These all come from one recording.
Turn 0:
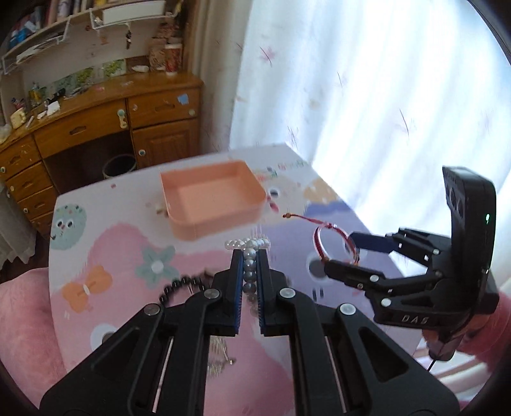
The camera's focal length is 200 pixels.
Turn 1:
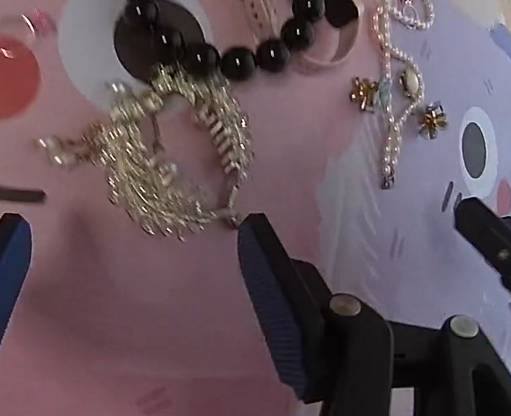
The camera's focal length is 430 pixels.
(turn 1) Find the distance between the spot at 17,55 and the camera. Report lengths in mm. 140 millimetres
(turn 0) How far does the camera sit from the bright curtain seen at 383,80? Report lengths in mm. 259 millimetres
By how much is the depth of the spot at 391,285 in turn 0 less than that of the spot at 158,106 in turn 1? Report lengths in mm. 62 millimetres
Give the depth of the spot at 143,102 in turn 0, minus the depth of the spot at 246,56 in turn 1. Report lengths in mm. 500 millimetres
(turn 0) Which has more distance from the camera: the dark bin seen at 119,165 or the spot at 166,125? the dark bin seen at 119,165
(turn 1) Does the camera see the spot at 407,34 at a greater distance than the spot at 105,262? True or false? true
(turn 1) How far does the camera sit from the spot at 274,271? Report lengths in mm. 98 millimetres
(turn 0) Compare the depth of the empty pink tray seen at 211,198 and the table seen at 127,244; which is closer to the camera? the table
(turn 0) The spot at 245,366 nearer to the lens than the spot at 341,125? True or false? true
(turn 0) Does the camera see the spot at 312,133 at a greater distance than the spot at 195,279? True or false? true
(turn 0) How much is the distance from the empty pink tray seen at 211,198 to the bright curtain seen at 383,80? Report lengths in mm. 423 millimetres
